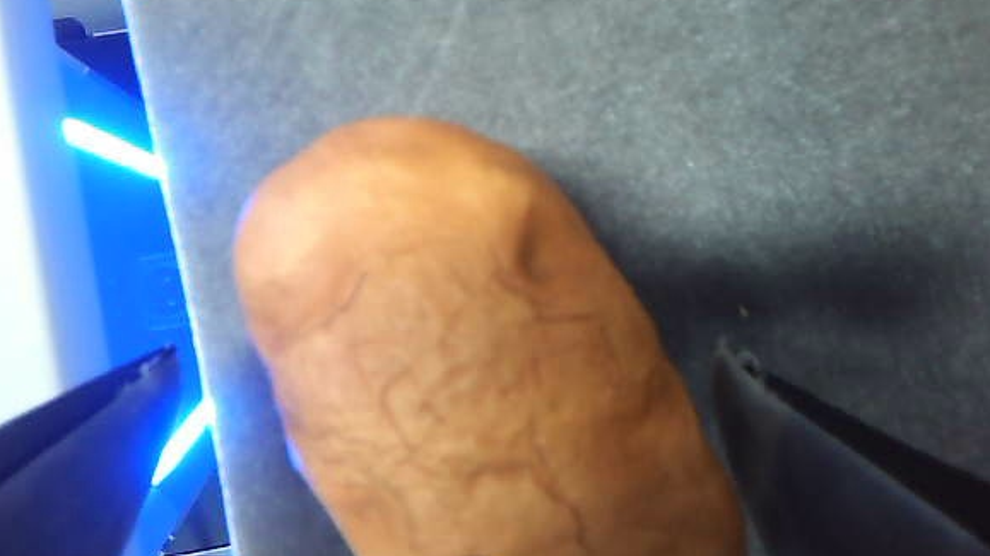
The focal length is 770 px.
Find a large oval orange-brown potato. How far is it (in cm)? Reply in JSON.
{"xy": [486, 404], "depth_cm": 9.7}
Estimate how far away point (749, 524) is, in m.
0.15
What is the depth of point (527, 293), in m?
0.10
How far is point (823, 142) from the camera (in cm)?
15.2
